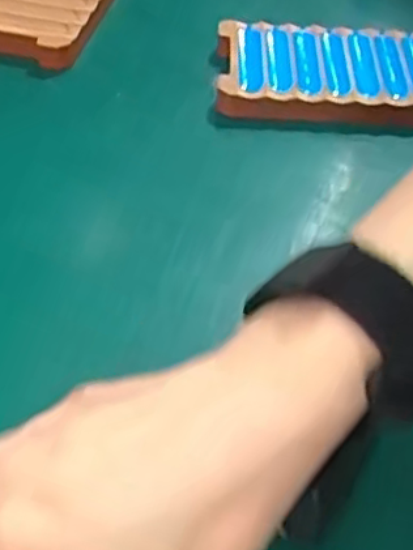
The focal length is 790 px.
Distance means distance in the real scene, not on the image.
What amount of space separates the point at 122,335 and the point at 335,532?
12.0 centimetres

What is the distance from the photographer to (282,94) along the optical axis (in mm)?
420

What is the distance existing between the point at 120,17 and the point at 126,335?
23.6cm

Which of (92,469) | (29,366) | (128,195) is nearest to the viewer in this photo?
(92,469)

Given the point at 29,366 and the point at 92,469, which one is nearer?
the point at 92,469

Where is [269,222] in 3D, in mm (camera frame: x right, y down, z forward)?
(30, -25, 373)

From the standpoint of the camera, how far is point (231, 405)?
0.646ft

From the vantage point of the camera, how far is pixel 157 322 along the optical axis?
1.082 feet

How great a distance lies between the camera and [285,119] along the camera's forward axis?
42.4 centimetres

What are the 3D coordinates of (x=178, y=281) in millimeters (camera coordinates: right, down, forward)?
(-12, 3, 347)

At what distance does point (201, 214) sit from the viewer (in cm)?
37.8

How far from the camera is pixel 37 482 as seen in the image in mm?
206

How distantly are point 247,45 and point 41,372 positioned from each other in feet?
0.778

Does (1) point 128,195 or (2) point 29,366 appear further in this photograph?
(1) point 128,195

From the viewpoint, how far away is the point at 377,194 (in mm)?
389

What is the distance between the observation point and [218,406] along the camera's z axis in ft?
0.651

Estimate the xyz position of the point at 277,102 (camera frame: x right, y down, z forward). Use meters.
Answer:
(0.038, -0.093, 0.420)

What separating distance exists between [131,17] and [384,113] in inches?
6.59

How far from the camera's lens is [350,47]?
0.465 meters

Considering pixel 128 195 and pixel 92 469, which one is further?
pixel 128 195

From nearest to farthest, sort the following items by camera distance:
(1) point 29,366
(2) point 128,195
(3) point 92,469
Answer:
(3) point 92,469 < (1) point 29,366 < (2) point 128,195

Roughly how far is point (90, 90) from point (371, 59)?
168 millimetres

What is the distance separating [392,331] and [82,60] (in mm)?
297
